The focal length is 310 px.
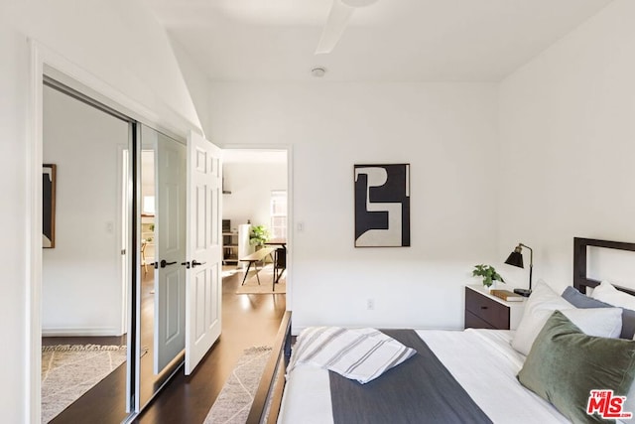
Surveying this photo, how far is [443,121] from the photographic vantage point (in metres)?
3.30

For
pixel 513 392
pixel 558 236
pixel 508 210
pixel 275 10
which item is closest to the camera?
pixel 513 392

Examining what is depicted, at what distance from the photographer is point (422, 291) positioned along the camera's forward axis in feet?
10.9

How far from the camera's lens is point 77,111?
1.71m

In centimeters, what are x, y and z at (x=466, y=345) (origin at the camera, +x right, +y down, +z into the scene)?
(85, 75, 178)

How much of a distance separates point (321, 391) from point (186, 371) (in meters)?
1.65

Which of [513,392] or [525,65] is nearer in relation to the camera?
[513,392]

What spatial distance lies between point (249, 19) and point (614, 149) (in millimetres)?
2575

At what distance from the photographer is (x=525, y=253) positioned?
9.54 ft

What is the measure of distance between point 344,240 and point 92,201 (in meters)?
2.19

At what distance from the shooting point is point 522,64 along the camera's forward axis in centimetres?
287

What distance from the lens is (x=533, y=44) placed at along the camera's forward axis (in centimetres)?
253

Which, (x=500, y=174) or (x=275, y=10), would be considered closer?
(x=275, y=10)

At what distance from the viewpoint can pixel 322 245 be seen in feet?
10.9

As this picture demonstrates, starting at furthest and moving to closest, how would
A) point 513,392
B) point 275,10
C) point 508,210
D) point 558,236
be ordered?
point 508,210, point 558,236, point 275,10, point 513,392

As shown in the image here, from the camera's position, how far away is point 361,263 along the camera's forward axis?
3314 mm

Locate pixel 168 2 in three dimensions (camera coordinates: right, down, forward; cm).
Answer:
(-97, -136, 203)

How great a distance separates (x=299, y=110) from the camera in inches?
130

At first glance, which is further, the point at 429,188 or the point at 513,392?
the point at 429,188

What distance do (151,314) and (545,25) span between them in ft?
12.5

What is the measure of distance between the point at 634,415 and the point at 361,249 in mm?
2321

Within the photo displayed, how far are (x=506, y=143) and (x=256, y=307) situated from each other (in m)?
3.58

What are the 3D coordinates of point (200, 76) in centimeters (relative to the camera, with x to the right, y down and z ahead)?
(-112, -129, 300)
